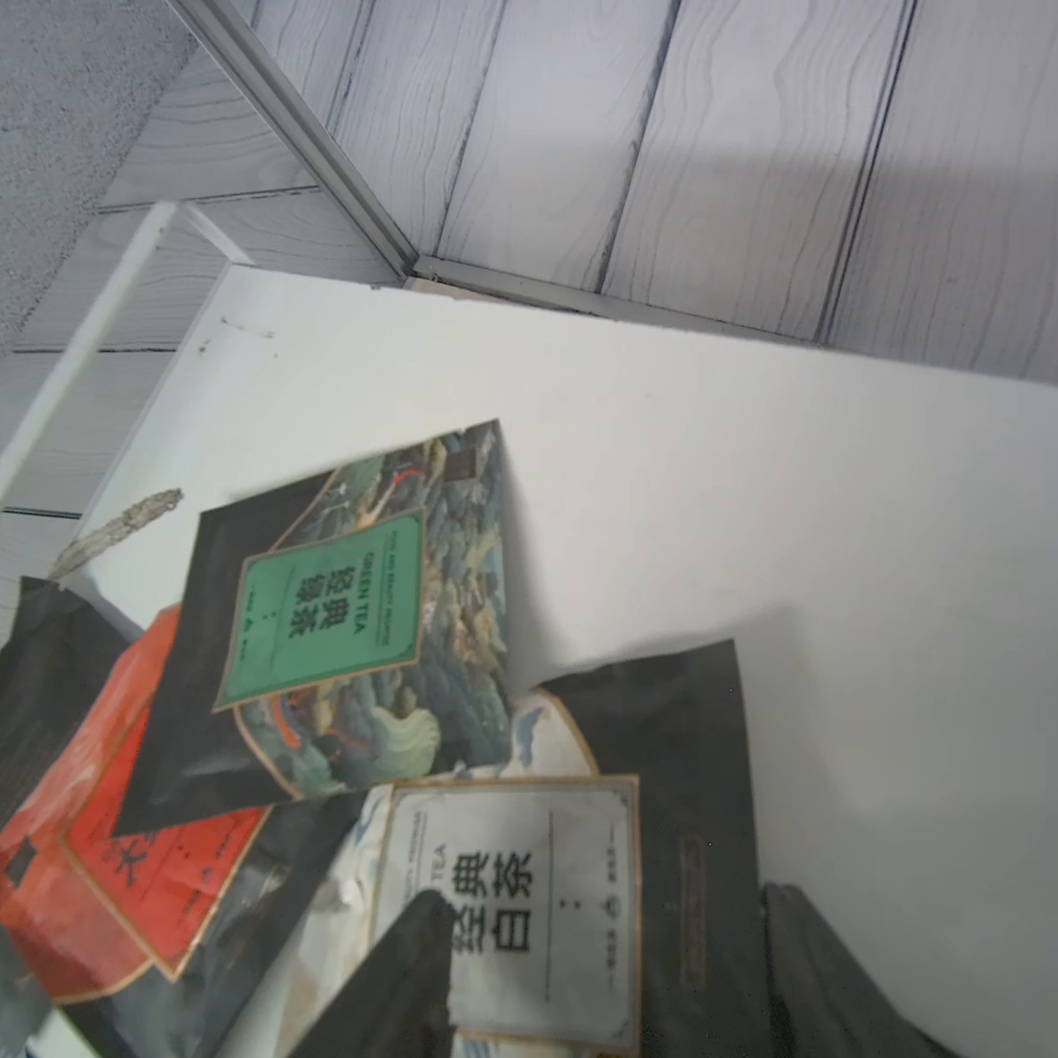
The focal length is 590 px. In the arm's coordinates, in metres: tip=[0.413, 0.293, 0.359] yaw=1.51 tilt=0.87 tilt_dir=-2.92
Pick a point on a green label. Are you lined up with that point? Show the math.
Green label: at (331, 600)
Where the gripper would land if lowered straight down: (614, 901)
Offset right in the image ≈ -0.074 m
Offset up in the image ≈ 0.055 m
Image right, in the arm's axes = (cos(yaw), sin(yaw)) = (cos(1.51), sin(1.51)) = (0.061, 0.998)
Image up, in the arm's axes = (-sin(yaw), cos(yaw)) = (-0.998, 0.061)
Move = offset right × image right + offset up × image up = -0.074 × (0.061, 0.998) + 0.055 × (-0.998, 0.061) = (-0.059, -0.070) m
Goal = tip + move = (0.413, 0.293) + (-0.059, -0.070) = (0.354, 0.223) m
Length of the move = √((-0.059)² + (-0.070)²) = 0.092 m
Lined up (within 0.02 m)? 0.092 ≥ 0.02, so no
